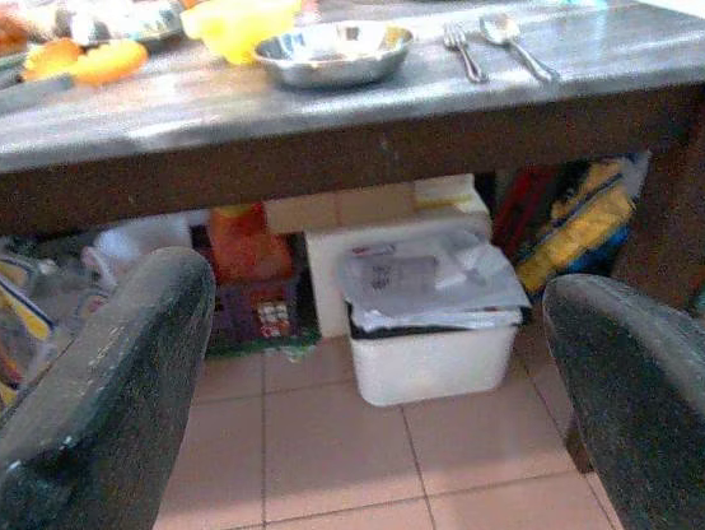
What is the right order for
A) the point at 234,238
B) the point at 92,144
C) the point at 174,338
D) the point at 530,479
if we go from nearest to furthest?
1. the point at 174,338
2. the point at 92,144
3. the point at 530,479
4. the point at 234,238

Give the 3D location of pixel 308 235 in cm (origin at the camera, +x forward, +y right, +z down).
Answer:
(106.3, -9.1, -6.2)

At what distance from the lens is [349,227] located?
108.8 centimetres

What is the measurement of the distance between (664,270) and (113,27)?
75.5 cm

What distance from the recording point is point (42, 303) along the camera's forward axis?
0.84 metres

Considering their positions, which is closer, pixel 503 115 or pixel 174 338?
pixel 174 338

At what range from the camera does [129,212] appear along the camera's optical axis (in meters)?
0.47

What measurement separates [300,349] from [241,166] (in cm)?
80.1

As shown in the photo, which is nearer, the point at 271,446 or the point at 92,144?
the point at 92,144

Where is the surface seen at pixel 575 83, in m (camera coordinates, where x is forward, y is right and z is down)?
(0.448, 0.198, -0.161)

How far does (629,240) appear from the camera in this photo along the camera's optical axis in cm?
68.5

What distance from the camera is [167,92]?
50.3cm

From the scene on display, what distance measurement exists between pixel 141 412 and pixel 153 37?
68.8 centimetres

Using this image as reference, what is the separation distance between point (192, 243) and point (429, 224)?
519 mm

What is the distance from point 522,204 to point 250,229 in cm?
61.5

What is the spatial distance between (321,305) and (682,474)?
3.685 ft

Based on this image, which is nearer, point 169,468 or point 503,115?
point 169,468

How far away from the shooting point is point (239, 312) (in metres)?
1.19

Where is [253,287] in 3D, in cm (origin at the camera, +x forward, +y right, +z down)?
(115.2, -22.2, 5.0)

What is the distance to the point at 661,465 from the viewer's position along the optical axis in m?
0.07

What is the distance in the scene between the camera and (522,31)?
57.2 centimetres

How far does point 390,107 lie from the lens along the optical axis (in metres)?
0.43

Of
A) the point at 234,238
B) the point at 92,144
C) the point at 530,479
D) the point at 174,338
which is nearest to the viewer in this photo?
the point at 174,338
